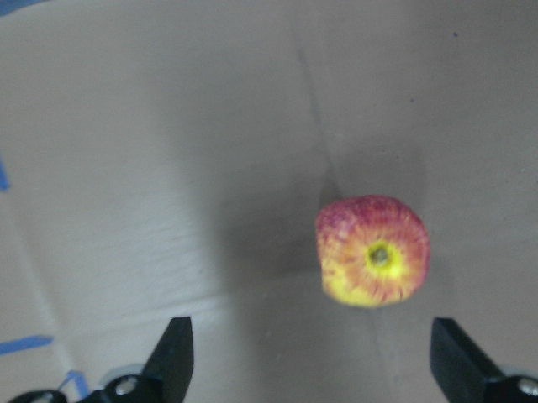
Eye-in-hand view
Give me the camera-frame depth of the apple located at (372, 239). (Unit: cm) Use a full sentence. The depth of the apple located at (372, 239) is 22.5cm.
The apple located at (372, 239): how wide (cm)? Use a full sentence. The true width of the apple located at (372, 239) is 6.7cm.
